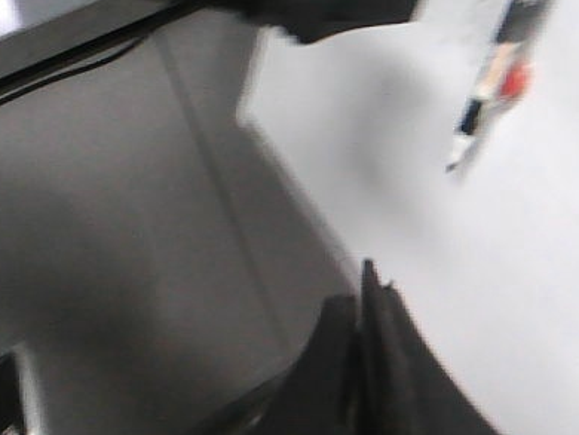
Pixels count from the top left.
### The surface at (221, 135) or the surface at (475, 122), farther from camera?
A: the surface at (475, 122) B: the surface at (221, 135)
B

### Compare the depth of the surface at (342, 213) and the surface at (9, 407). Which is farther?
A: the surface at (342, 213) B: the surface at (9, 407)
A

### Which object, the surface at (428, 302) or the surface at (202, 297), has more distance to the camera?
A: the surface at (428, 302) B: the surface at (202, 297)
B

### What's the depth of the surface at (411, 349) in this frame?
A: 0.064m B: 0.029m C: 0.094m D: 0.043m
C

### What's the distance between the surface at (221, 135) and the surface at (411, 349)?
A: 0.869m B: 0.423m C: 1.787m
A

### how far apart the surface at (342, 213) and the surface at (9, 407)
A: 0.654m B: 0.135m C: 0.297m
C

